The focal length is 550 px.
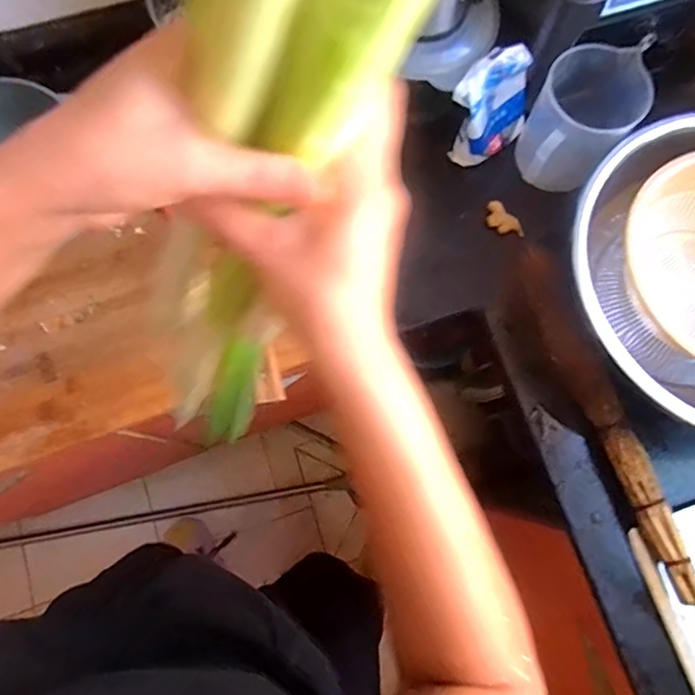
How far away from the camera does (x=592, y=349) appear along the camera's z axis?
616mm

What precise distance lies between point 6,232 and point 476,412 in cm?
112.3

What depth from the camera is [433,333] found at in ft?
4.226

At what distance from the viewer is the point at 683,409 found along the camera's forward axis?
52.7cm

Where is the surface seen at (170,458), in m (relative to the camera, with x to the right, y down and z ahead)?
(-0.433, 0.270, 1.367)

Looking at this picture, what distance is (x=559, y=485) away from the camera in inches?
23.84

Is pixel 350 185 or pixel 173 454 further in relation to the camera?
pixel 173 454

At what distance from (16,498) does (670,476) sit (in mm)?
1341

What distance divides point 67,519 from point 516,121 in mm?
1297

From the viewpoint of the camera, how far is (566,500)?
0.602m

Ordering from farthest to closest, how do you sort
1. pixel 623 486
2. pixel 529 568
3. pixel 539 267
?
1. pixel 529 568
2. pixel 539 267
3. pixel 623 486

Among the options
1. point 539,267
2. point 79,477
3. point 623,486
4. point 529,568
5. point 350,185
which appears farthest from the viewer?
point 79,477

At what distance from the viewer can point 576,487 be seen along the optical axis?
60.7cm

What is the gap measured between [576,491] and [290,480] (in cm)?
85.8

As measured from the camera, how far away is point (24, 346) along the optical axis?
61.8 centimetres

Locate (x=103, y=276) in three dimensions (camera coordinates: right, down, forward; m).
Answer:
(-0.284, -0.084, 0.639)

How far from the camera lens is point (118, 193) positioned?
21.0cm

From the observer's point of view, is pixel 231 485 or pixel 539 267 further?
pixel 231 485

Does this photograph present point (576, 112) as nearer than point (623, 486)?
No

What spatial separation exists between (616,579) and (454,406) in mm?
726

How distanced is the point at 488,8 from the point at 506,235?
0.261 metres

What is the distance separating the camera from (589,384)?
0.614 m

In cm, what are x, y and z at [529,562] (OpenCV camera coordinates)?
(25.4, 29.8, 77.3)
